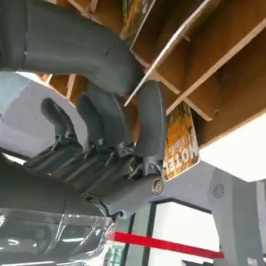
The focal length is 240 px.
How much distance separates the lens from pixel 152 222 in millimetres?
3742

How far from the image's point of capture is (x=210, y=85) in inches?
6.37

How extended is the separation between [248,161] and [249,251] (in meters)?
0.927

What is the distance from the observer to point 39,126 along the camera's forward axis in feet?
7.288

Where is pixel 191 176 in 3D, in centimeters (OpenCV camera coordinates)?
(64.7, 47.5, 258.6)

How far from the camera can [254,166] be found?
0.472 metres

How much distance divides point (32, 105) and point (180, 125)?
6.431 ft

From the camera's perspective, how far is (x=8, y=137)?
2.582 meters

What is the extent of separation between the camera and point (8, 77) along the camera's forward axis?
700mm

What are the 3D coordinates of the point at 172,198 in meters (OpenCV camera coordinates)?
(0.574, 0.946, 3.422)

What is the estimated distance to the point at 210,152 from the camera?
1.494ft

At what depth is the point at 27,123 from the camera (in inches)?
87.45

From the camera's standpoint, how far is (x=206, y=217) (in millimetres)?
3644

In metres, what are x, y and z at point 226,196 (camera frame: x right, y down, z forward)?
(0.512, 0.347, 1.282)

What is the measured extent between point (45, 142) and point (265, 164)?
2.377 m
